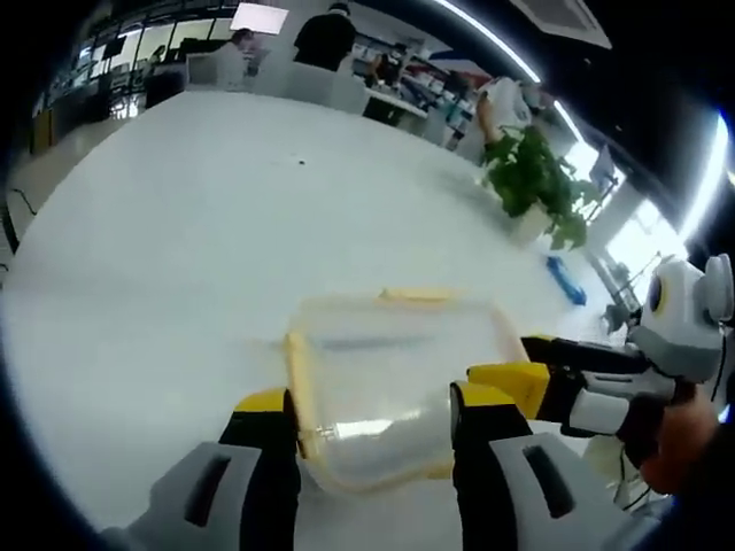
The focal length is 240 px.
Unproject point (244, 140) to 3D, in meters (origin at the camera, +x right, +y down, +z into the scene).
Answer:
(-0.251, -0.259, 0.365)

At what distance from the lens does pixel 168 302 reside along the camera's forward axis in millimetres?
148

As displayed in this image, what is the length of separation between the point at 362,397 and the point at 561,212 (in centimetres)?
65.5

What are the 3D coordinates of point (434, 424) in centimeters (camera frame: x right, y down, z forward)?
(4.8, 12.0, 16.6)

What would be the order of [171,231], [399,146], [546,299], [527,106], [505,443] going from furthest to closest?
1. [527,106]
2. [399,146]
3. [546,299]
4. [171,231]
5. [505,443]

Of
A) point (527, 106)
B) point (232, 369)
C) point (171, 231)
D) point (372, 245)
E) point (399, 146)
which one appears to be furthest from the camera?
point (527, 106)

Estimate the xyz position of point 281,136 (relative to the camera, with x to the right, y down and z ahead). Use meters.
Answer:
(-0.199, -0.299, 0.432)

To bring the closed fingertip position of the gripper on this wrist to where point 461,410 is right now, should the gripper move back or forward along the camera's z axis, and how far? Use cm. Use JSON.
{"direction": "back", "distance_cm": 4.4}

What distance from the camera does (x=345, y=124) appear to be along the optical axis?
25.89 inches

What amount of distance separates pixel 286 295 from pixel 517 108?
162.8 centimetres

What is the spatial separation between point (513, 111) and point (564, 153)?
4.503m

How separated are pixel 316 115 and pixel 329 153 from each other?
0.330 m

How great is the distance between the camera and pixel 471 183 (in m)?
0.771

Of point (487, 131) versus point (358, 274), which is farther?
point (487, 131)

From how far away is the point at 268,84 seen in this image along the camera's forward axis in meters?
0.632

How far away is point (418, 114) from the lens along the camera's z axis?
8.490ft

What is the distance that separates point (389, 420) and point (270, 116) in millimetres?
695

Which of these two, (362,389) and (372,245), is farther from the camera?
(372,245)

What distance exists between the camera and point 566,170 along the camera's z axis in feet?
1.502

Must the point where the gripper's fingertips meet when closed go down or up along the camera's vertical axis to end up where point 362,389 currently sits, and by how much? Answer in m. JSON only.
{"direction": "down", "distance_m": 0.035}

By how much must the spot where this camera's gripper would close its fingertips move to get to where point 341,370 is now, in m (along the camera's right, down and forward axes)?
(-0.023, 0.021, 0.050)

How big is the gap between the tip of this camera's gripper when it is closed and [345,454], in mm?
72

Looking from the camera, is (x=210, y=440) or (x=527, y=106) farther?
(x=527, y=106)

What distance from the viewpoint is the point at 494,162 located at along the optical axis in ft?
1.902

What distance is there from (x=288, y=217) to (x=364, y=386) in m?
0.208

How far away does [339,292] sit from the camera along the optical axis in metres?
0.233

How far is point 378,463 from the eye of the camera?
0.133 m
